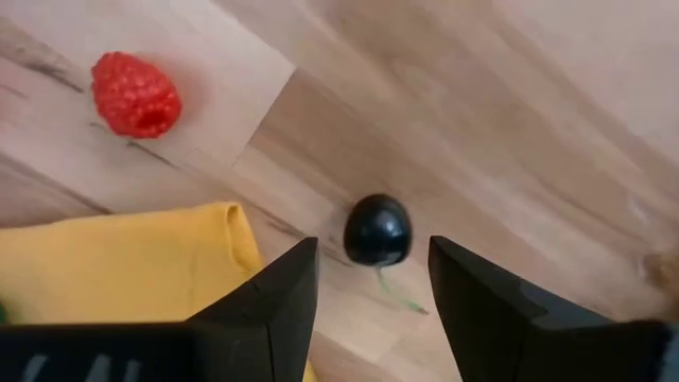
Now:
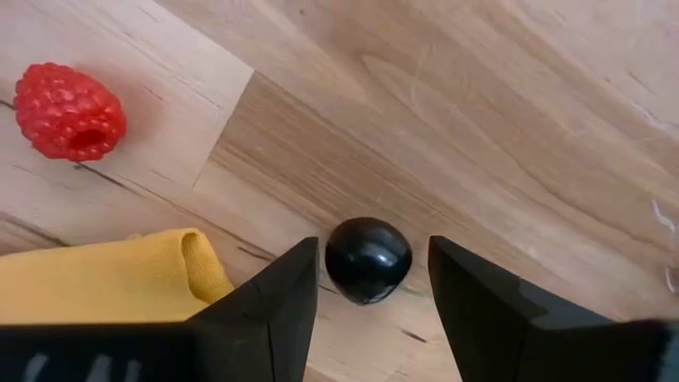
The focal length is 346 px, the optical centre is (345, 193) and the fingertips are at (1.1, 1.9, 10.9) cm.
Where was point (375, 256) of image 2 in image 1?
[388, 230]
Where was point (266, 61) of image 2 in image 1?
[308, 60]
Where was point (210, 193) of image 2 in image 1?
[247, 172]
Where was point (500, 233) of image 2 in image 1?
[497, 217]
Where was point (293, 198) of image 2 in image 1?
[318, 179]
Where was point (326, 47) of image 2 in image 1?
[360, 50]
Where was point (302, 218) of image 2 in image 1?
[325, 196]
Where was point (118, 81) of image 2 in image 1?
[179, 71]
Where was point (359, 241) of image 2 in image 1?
[371, 216]
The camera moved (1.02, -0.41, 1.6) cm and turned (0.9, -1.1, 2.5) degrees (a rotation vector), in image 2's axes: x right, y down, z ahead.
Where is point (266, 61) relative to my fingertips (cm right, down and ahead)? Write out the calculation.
Same point in image 1: (308, 60)
Lens distortion: small
With the camera's turn undone = (308, 60) rotated by (-0.9, 1.1, -2.5) degrees = (309, 68)
Shift in x = 309 − 266 = 43 px
Pixels from centre = 309 − 345 = -36 px
Depth = (focal length × move right − pixels from centre × move ahead) ÷ shift = (346 × 1.02 − (-36) × 1.6) ÷ 43 = (352.92 − (-57.6)) ÷ 43 = 410.52 ÷ 43 = 9.5 cm
Right of the camera = (x − centre x) × depth ÷ focal length = (266 − 345) × 9.5 ÷ 346 = -2.2 cm
Down from the camera = (y − centre y) × depth ÷ focal length = (61 − 193) × 9.5 ÷ 346 = -3.6 cm
From the fingertips = (right, down, depth) − fingertips = (-2.2, -3.6, 9.5) − (1.1, 1.9, 10.9) = (-3.3, -5.5, -1.4) cm
Would the fingertips close on that exact spot? no
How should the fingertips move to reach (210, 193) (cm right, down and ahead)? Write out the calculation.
Same point in image 1: (247, 172)
Lens distortion: small
With the camera's turn undone = (247, 172) rotated by (-0.9, 1.1, -2.5) degrees = (254, 182)
Shift in x = 254 − 210 = 44 px
Pixels from centre = 254 − 345 = -91 px
Depth = (focal length × move right − pixels from centre × move ahead) ÷ shift = (346 × 1.02 − (-91) × 1.6) ÷ 44 = (352.92 − (-145.6)) ÷ 44 = 498.52 ÷ 44 = 11.3 cm
Right of the camera = (x − centre x) × depth ÷ focal length = (210 − 345) × 11.3 ÷ 346 = -4.4 cm
Down from the camera = (y − centre y) × depth ÷ focal length = (193 − 193) × 11.3 ÷ 346 = 0.0 cm
From the fingertips = (right, down, depth) − fingertips = (-4.4, 0.0, 11.3) − (1.1, 1.9, 10.9) = (-5.5, -1.9, 0.4) cm
Would the fingertips close on that exact spot? no
